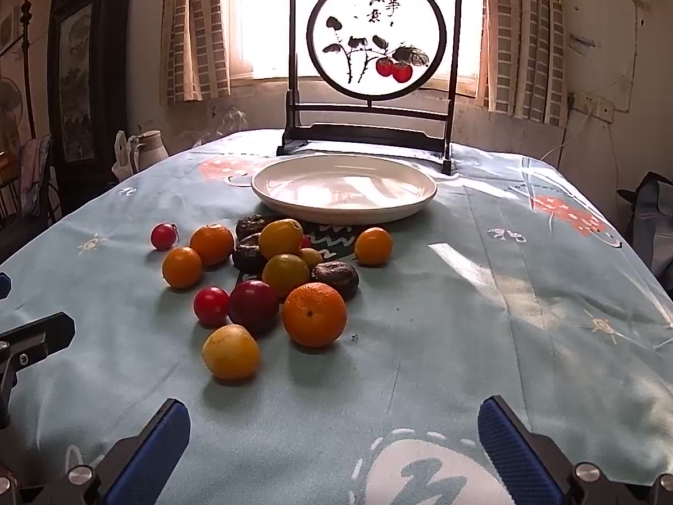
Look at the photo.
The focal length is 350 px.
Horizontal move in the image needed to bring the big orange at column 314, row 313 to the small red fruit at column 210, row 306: left.
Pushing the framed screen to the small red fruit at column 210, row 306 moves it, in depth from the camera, closer
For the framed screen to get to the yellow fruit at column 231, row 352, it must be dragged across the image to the left.
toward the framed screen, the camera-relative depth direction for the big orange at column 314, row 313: farther
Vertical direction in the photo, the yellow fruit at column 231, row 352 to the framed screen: up.
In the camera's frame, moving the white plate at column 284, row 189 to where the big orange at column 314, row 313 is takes 62 mm to the right, 172 mm down and 258 mm back.
